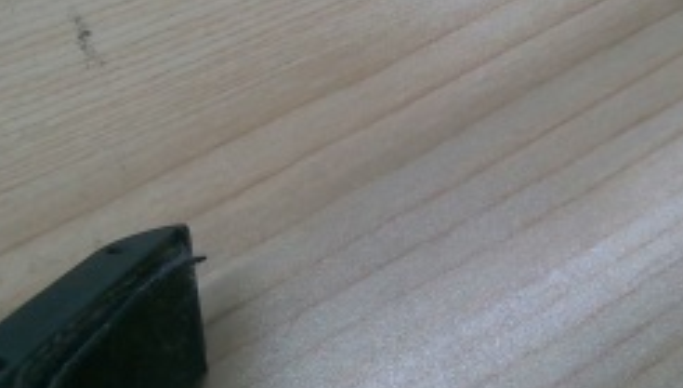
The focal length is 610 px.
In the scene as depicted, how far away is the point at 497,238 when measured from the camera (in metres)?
0.103

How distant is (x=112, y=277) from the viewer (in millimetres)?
74

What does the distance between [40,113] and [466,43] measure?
86 millimetres

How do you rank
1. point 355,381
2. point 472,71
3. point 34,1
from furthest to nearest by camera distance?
point 34,1, point 472,71, point 355,381

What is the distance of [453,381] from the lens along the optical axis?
0.303ft

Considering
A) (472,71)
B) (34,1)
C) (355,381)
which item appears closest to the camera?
(355,381)

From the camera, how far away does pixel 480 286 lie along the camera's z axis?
99mm

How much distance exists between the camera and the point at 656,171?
104mm

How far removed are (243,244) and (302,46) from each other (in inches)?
1.77

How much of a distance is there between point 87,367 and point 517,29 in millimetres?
100

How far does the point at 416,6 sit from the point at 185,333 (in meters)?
0.083

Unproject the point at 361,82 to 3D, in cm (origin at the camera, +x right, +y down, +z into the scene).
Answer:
(0.4, -2.2, 12.3)

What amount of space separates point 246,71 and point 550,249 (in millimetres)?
70

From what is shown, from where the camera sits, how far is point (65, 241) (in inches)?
4.49

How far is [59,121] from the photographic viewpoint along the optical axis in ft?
0.418

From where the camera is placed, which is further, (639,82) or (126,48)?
(126,48)

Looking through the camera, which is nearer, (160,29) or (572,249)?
(572,249)

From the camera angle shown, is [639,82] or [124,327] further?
[639,82]

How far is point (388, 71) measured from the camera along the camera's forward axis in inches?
4.84

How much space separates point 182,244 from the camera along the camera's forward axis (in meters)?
0.086

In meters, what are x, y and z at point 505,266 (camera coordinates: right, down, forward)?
(0.028, 0.012, 0.100)

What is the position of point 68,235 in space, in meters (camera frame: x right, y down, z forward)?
(-0.048, 0.008, 0.115)

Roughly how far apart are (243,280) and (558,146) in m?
0.062
